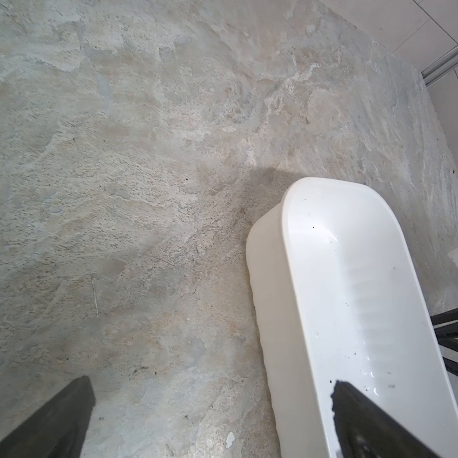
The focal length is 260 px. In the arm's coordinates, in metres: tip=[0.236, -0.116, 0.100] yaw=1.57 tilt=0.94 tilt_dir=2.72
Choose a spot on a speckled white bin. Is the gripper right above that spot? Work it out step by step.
Speckled white bin: at (337, 296)
Going straight down, the gripper lands at: (150, 357)
Error right in the picture ≈ 0.206 m
Error up in the picture ≈ 0.049 m
Picture right, in the arm's axes = (cos(yaw), sin(yaw)) = (cos(1.57), sin(1.57)) = (0.001, 1.000)
Picture up, in the arm's axes = (-sin(yaw), cos(yaw)) = (-1.000, 0.001)
Move = error right * picture right + error up * picture up = 0.206 * (0.001, 1.000) + 0.049 * (-1.000, 0.001) = (-0.049, 0.206) m
Target = tip + move = (0.236, -0.116) + (-0.049, 0.206) = (0.187, 0.090) m
Length of the move = sqrt((-0.049)^2 + 0.206^2) = 0.212 m
Lined up (within 0.02 m)? 0.212 >= 0.02, so no
